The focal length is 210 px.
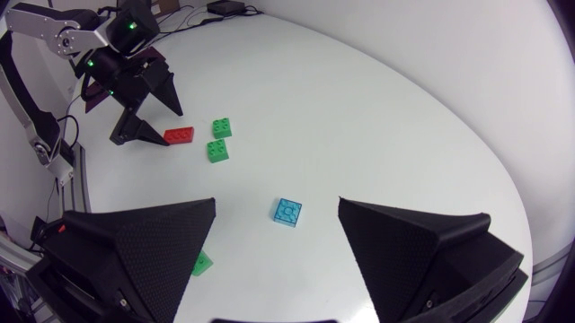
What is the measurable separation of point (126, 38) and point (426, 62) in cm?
68.6

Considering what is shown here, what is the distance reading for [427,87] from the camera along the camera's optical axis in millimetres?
487

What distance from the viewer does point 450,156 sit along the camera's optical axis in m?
0.345

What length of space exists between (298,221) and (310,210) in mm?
24

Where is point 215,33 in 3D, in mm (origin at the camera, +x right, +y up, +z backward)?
(-258, 469, -692)

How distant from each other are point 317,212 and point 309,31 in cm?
67.7

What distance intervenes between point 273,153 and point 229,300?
0.242 metres

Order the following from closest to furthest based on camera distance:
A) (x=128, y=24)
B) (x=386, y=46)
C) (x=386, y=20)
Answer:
(x=128, y=24) < (x=386, y=20) < (x=386, y=46)

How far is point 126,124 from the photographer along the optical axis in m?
0.223

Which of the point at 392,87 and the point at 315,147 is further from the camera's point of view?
the point at 392,87

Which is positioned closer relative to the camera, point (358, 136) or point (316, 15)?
point (358, 136)

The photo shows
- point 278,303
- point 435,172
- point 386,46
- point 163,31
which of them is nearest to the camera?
point 278,303

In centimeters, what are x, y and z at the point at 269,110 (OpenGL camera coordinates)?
(-2.0, 8.2, -41.1)

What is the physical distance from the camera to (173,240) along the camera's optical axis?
0.209ft

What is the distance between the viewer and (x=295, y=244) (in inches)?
10.22

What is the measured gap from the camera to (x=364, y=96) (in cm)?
44.8

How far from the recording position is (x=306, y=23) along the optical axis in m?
0.709

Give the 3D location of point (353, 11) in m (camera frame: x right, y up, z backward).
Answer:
(0.242, 0.459, -0.525)

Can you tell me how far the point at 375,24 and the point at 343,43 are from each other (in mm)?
154

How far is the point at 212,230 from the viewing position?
26.9 cm

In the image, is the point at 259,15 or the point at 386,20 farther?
the point at 259,15

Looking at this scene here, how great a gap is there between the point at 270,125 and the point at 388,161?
9.15 inches

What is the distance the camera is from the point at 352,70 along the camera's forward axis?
0.516m
